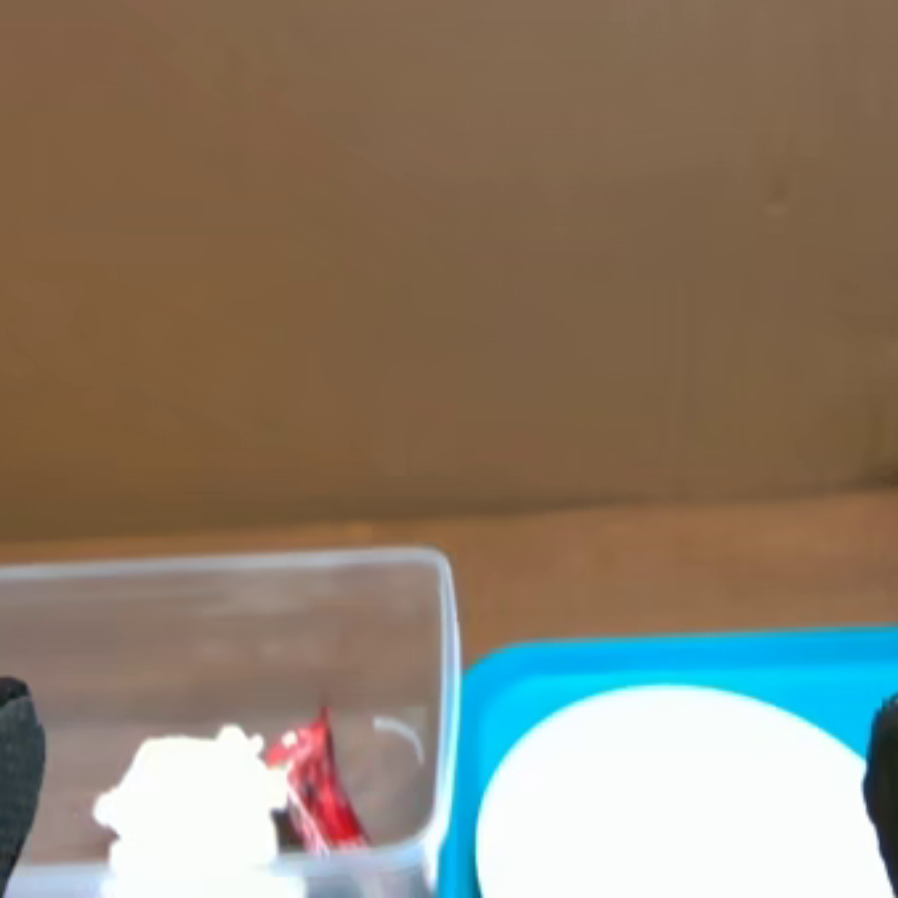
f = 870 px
Input: Distance from the jaw tips to the teal tray at (824, 673) along the approach axis? Tell me briefly.
Output: 30.0 cm in the pointing direction.
Input: Should the end effector go left or right so it's aligned with the teal tray at (824, 673)? Answer in a sentence.
Output: Pretty sure it's right.
